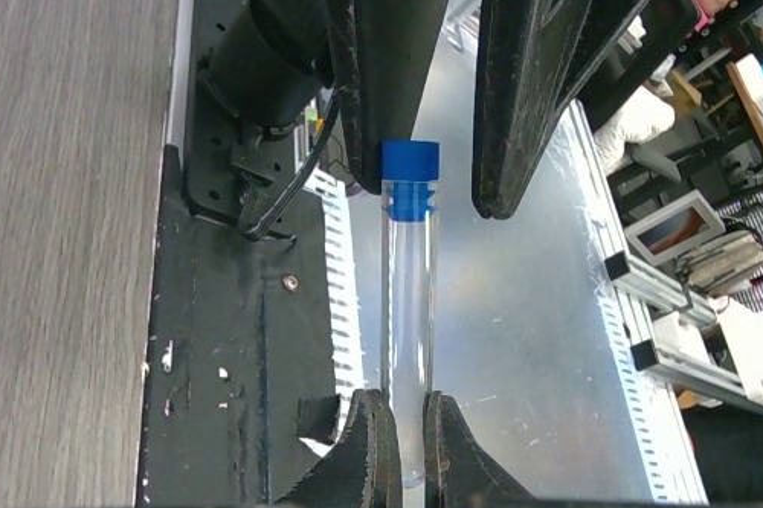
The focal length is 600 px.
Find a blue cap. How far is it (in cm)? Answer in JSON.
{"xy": [411, 160], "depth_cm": 12.6}
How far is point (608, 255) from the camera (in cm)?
72.4
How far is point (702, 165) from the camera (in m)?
3.39
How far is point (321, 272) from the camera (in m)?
0.38
